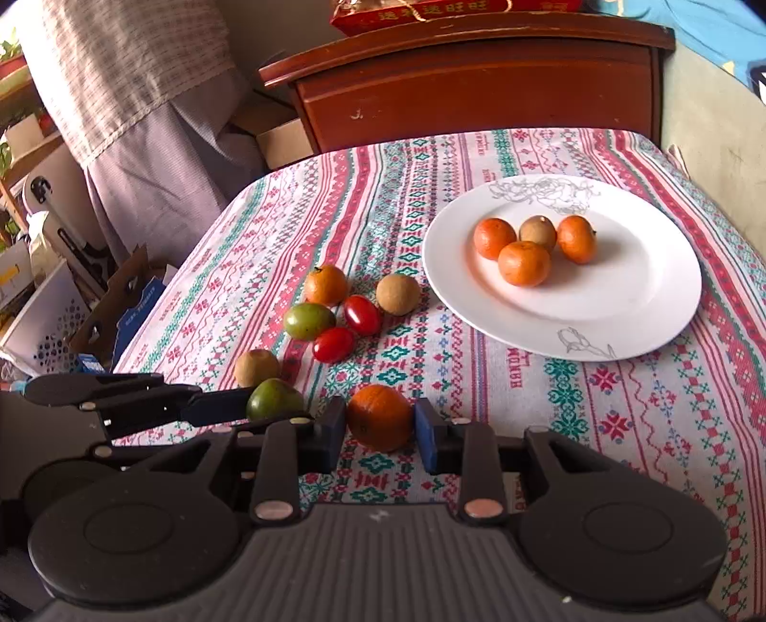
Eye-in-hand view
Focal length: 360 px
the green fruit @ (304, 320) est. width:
3 centimetres
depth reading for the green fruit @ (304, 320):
23 centimetres
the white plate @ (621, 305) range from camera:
19 centimetres
